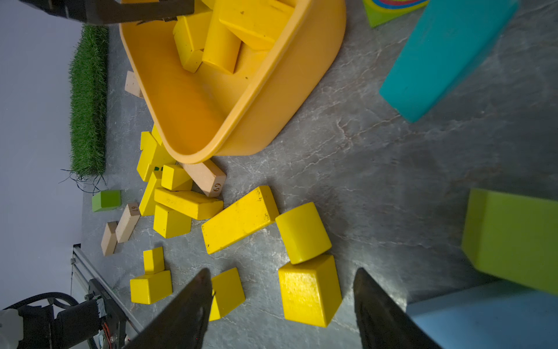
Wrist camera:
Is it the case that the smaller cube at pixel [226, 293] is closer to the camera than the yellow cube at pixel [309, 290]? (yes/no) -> no
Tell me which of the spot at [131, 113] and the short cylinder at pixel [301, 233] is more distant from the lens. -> the spot at [131, 113]
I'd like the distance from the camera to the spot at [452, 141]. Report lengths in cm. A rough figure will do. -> 11 cm
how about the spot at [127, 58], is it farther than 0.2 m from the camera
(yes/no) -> yes
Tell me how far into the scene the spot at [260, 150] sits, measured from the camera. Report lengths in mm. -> 168 mm
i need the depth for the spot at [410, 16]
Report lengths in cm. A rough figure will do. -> 12 cm
